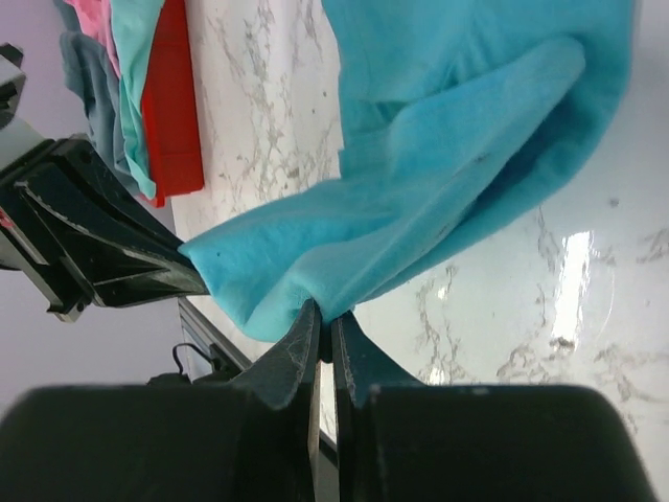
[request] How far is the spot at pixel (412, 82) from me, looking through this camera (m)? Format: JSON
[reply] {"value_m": 0.254}
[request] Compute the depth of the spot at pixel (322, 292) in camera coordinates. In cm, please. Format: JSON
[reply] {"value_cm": 13.8}
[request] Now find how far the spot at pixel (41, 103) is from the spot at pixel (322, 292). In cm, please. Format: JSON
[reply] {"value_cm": 79.6}
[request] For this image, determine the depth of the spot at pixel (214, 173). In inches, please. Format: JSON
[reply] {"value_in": 23.0}
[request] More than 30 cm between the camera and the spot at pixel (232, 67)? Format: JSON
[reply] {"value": true}
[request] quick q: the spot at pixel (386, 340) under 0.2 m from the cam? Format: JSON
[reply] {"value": false}
